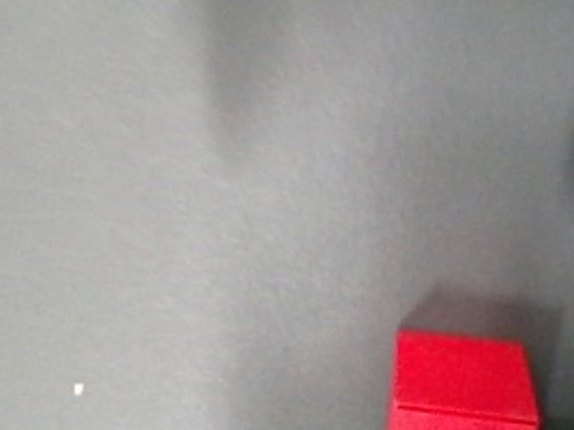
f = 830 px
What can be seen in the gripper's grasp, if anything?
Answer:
Nothing that can be seen
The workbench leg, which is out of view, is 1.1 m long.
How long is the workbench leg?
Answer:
1.1 m
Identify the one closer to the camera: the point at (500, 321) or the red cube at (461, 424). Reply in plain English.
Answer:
Closer: the red cube at (461, 424)
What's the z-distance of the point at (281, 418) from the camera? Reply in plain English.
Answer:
Somewhere near 9.8 inches.
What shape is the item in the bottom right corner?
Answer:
It looks like a block with flat faces and straight edges.
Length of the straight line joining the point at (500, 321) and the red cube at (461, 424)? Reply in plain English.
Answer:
Around 1.6 inches, point to point.
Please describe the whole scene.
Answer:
A plain grey surface fills most of the view, with a soft dark shadow near the top. A bright red block is partly in view at the bottom right, and a tiny pale speck lies at the lower left.
